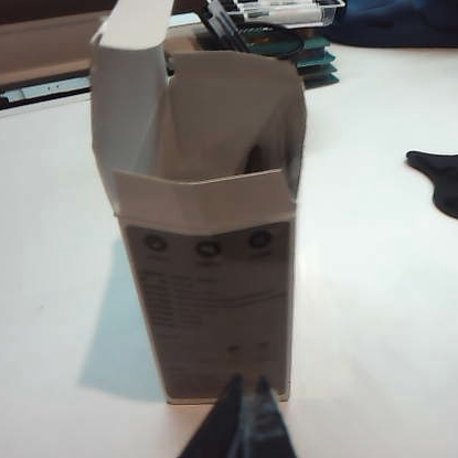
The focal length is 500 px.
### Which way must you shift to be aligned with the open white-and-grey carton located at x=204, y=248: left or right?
Going by the photo, left.

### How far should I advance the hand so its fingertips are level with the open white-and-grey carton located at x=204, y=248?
That'd be 116mm.

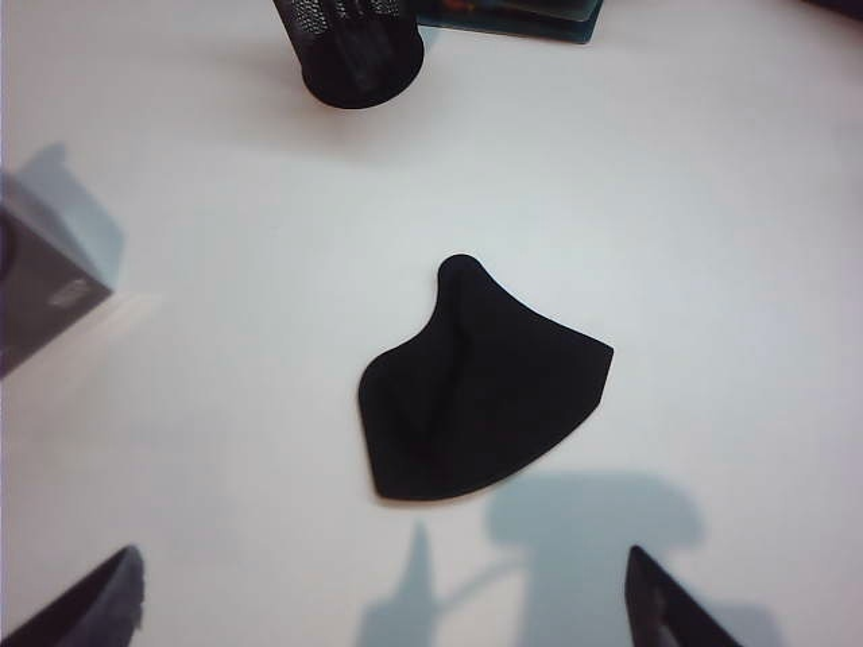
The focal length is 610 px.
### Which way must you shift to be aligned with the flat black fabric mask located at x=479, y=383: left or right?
Going by the photo, right.

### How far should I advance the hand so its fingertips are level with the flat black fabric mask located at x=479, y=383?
That'd be 180mm.

